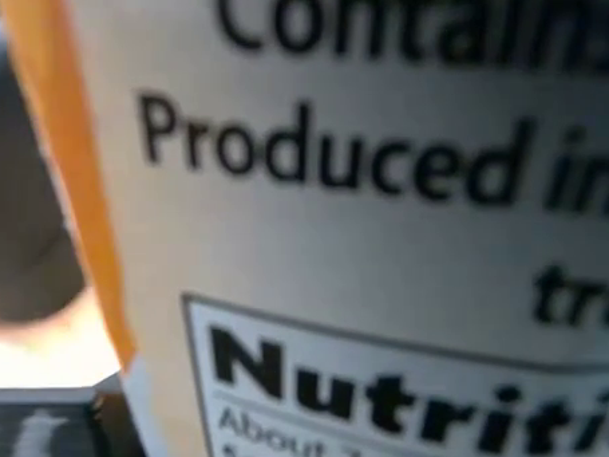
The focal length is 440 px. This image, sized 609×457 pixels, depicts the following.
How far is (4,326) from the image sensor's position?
0.900ft

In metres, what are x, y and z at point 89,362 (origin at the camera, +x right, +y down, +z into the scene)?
(-0.138, 0.086, 0.274)

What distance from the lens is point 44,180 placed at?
0.221 metres

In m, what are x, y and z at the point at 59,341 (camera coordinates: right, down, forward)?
(-0.160, 0.073, 0.279)

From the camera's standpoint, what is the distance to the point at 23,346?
274 mm

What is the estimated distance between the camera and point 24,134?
198 mm

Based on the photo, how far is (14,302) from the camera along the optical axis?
25.3 centimetres

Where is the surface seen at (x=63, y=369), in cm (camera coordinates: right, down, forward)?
(-15.2, 8.9, 26.9)

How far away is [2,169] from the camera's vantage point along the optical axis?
0.195m

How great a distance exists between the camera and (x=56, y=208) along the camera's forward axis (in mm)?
237

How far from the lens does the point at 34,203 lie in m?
0.221

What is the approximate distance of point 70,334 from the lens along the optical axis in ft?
0.928
